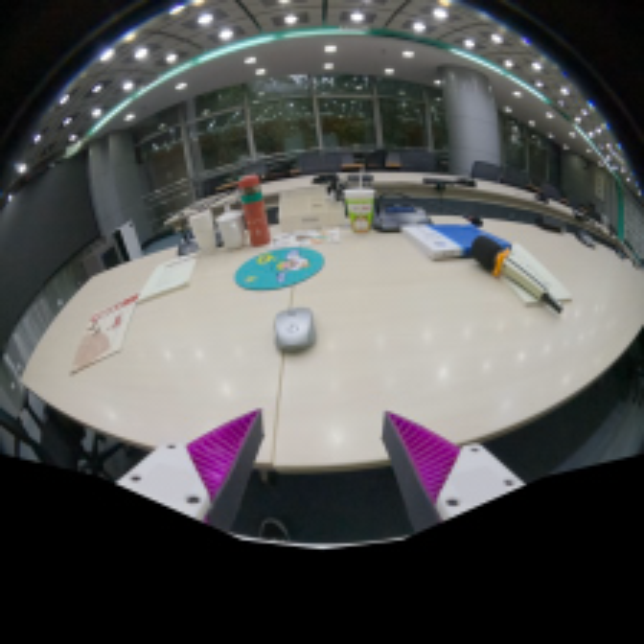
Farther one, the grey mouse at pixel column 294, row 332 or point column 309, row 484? point column 309, row 484
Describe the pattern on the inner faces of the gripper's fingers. The purple faces are lined with fine parallel ridges.
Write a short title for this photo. Gripper facing a meeting room table
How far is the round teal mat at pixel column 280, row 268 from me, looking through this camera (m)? 0.59 metres
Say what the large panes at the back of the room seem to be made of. Glass
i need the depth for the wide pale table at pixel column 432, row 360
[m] 0.32 metres
